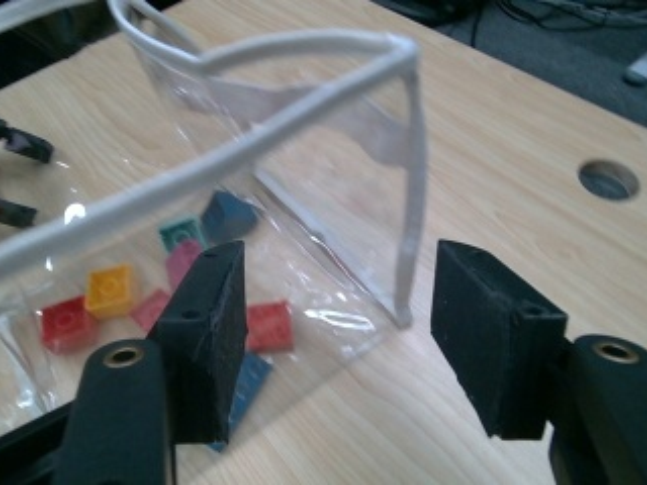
Input: Tell me which of pixel (41, 279) and pixel (326, 399) is more distant from the lens.
Output: pixel (41, 279)
Input: For this image, is pixel (150, 427) less than 2.2 cm away from the camera?
Output: no
Input: For this photo, is pixel (43, 342) or pixel (466, 368) closer to the camera?
Output: pixel (466, 368)
Input: Range to pixel (563, 75)?
Output: approx. 149.7 cm
Input: what is distance of pixel (366, 328) to the camera
Output: approx. 31.9 cm
